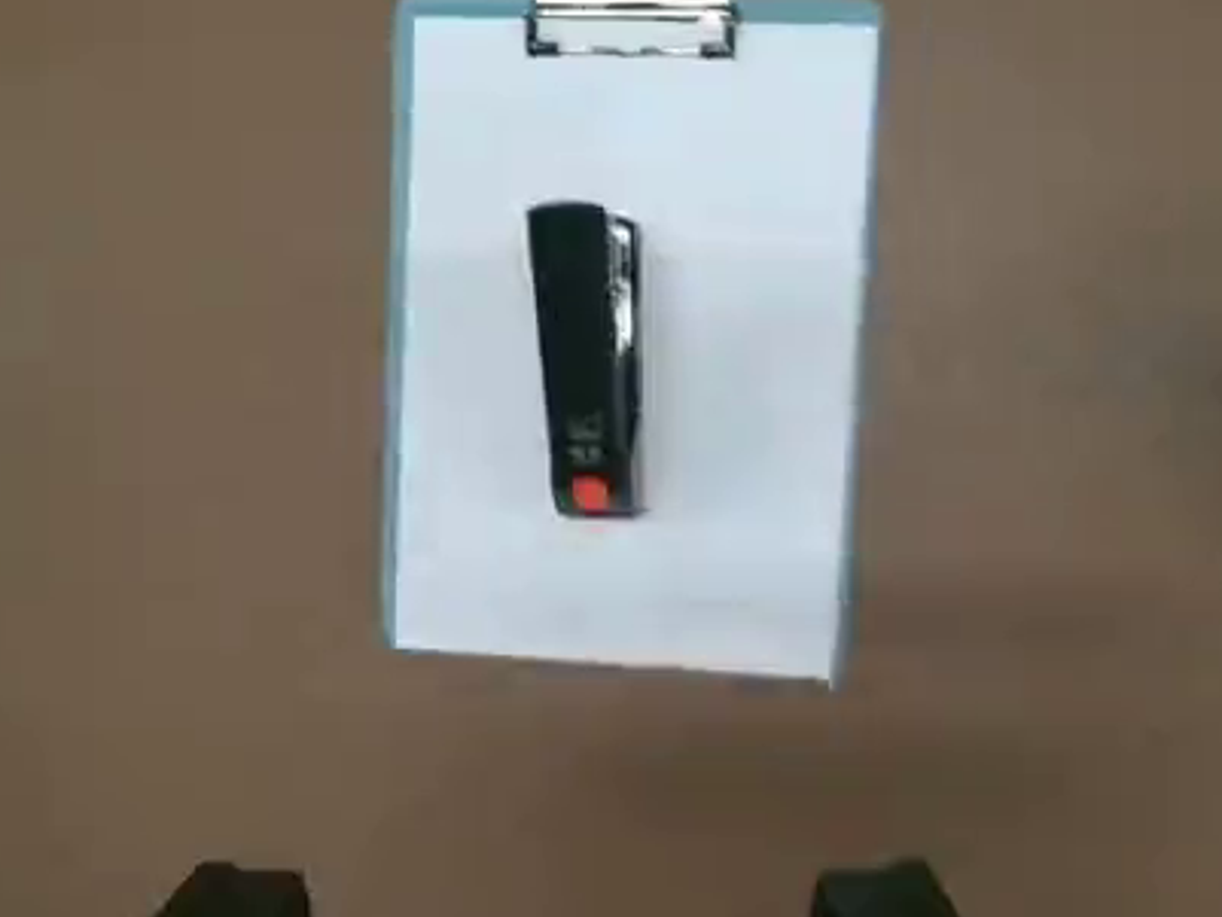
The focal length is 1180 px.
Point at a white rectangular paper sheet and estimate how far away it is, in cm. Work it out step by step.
Location: (738, 159)
Opposite edges: (603, 658), (638, 59)
Size in pixels = √((638 - 603)² + (658 - 59)²) = 600 px
True size ≈ 27.7 cm
Depth = focal length × true size / size in pixels = 1180 × 27.7 / 600 = 54.5 cm
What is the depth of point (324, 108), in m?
0.55
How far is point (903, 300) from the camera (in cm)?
53.3
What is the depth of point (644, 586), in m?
0.56
